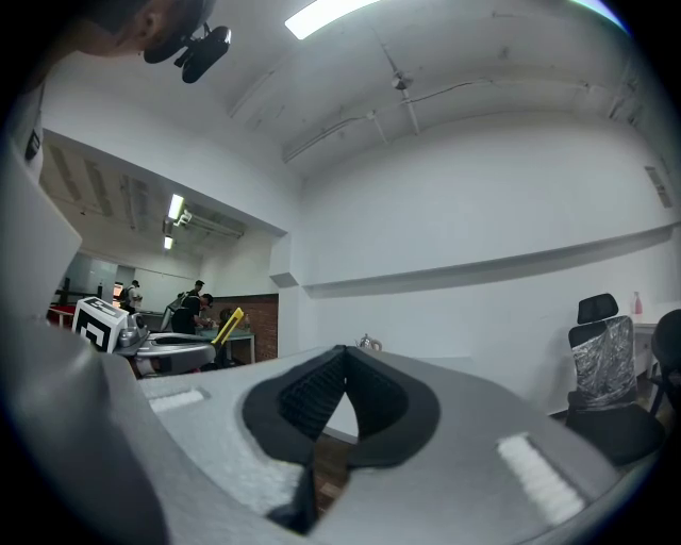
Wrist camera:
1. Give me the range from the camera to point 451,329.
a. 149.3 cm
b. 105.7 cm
b
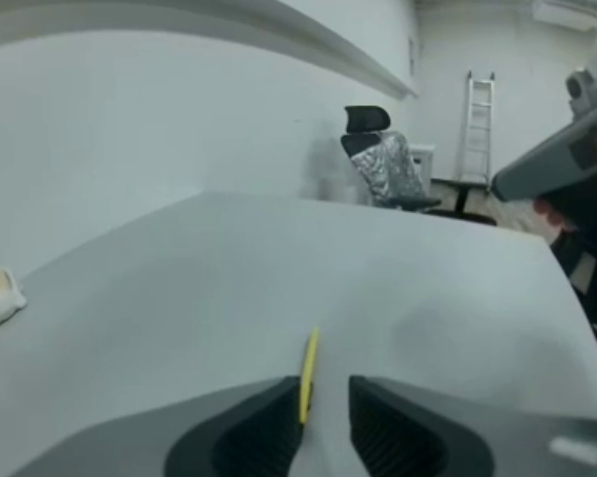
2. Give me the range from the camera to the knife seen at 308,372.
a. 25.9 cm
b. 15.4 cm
b
